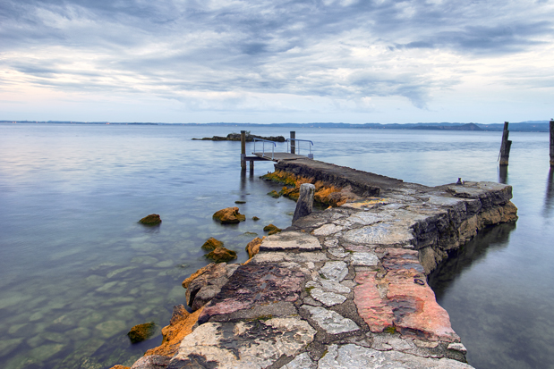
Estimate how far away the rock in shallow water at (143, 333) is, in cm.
488.3
